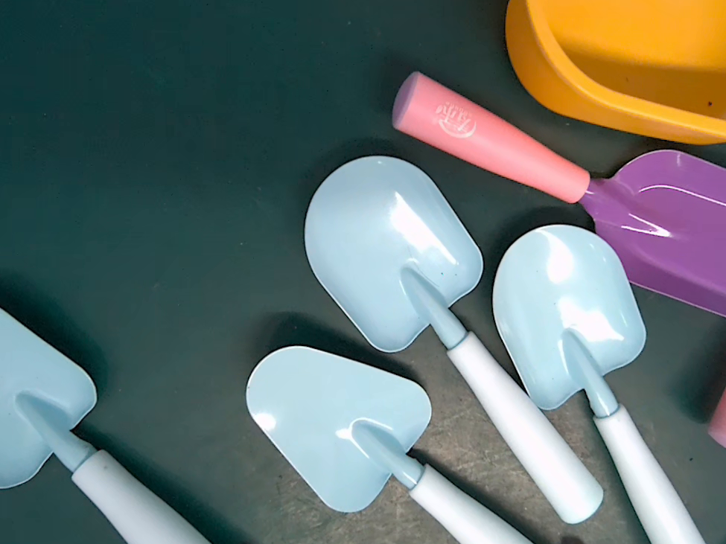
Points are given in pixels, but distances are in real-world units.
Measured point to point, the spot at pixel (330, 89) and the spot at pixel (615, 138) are 15 cm apart.
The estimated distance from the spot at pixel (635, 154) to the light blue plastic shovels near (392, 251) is 14 cm.
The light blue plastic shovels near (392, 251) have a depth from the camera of 24 cm.
